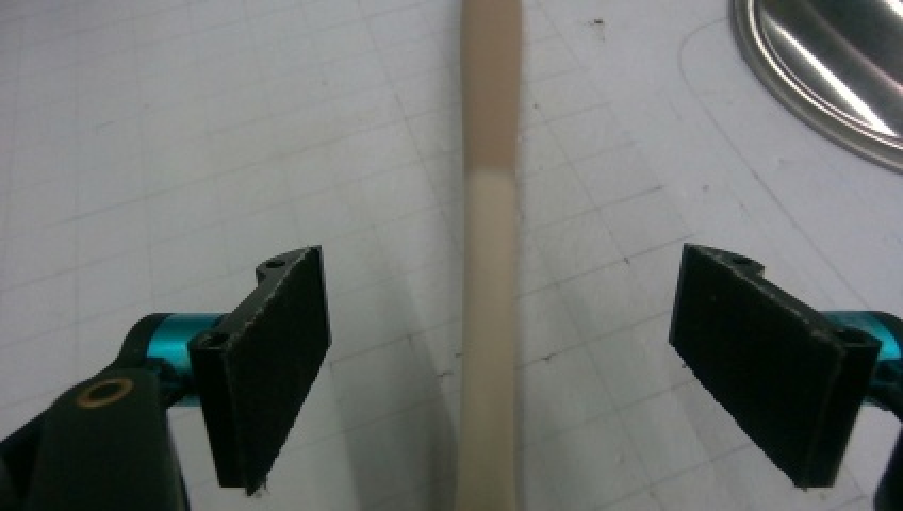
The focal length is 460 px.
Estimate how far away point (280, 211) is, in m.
0.156
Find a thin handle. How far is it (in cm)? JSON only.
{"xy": [486, 267], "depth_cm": 14.4}
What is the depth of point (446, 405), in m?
0.128
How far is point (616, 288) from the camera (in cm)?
14.1
